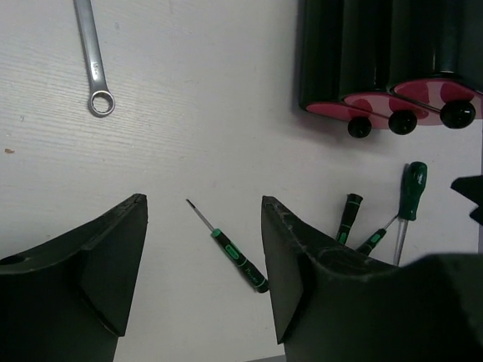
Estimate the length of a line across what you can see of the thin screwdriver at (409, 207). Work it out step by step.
Real size ≈ 15.2 cm
Edge pixels: (402, 252), (417, 161)
Size in the image = √((417 − 402)² + (252 − 161)²) = 92 px
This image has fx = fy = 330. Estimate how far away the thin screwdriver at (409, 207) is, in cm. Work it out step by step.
Depth = focal length × real size ÷ size in the image = 330 × 15.2 ÷ 92 = 54.5 cm
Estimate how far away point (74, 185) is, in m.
0.296
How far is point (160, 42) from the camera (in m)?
0.339
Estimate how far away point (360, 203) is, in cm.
47.1
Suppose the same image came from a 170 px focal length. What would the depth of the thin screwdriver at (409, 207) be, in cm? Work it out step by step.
Depth = focal length × real size ÷ size in the image = 170 × 15.2 ÷ 92 = 28.1 cm
